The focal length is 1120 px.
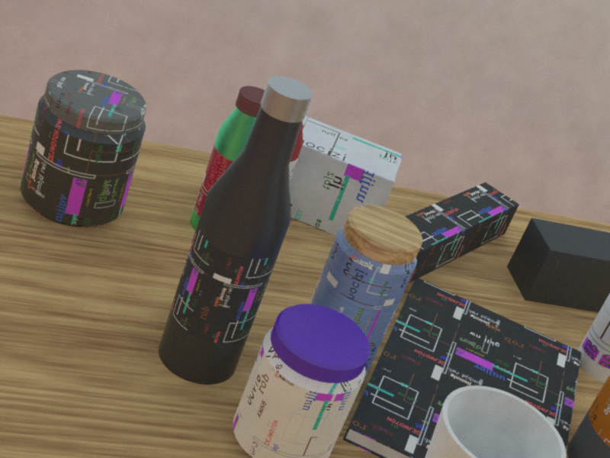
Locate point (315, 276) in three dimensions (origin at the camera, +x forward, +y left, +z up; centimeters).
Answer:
(97.6, -0.9, -4.2)

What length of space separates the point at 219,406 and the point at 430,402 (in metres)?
0.168

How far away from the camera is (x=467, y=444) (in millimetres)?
745

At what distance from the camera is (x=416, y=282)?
997 mm

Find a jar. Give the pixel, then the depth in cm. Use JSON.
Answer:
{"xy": [83, 148], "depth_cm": 87.7}

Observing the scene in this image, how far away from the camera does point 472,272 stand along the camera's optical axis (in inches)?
42.08

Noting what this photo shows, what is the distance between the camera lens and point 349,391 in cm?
72.9

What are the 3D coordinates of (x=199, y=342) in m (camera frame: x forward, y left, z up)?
(0.791, 0.075, -0.080)

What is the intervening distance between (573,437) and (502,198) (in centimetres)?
31.5

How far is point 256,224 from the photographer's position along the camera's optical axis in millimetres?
741

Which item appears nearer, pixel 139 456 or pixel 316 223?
pixel 139 456

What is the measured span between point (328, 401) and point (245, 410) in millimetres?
64

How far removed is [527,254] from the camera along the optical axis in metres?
1.064

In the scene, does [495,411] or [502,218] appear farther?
[502,218]

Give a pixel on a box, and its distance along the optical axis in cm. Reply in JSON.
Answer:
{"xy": [460, 226], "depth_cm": 105.3}

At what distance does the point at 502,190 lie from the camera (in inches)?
61.70

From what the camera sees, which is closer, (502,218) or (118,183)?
(118,183)

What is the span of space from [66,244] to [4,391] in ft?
0.605

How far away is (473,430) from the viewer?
74.0 cm
